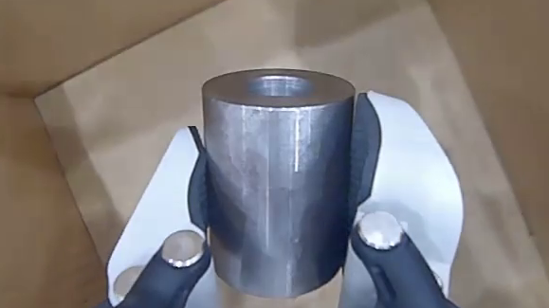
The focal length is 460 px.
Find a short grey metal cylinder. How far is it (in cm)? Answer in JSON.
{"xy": [277, 130], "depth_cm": 10.2}
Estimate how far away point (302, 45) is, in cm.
23.8
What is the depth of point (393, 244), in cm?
8.1
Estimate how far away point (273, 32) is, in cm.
23.9
